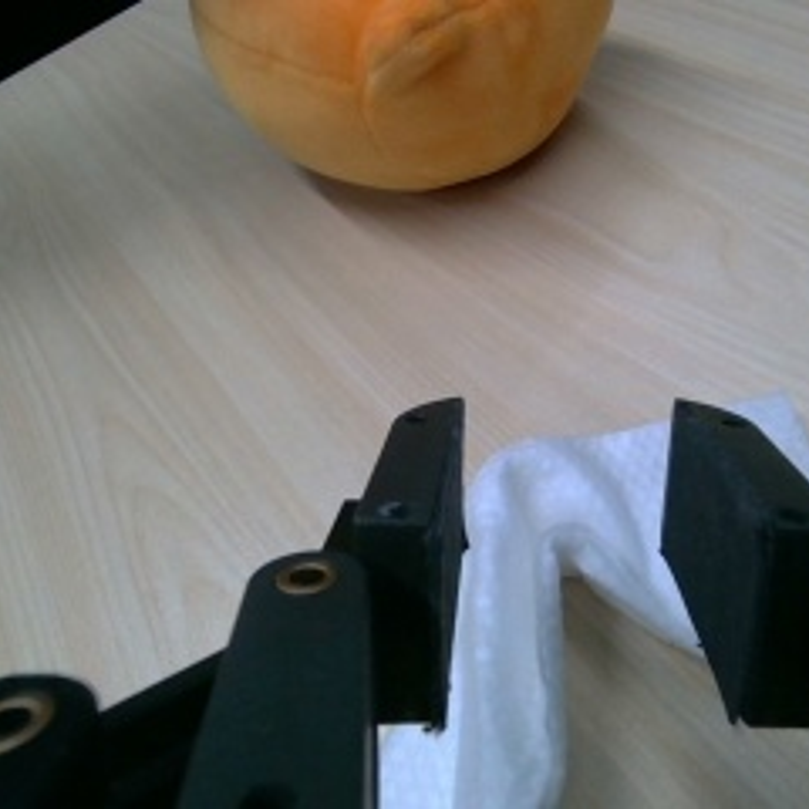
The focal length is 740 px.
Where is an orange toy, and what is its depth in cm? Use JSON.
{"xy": [402, 92], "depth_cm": 20.8}
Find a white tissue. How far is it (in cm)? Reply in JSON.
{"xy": [567, 493], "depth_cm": 16.3}
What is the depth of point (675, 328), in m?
0.205
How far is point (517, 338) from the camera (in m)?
0.218
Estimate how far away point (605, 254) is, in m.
0.230
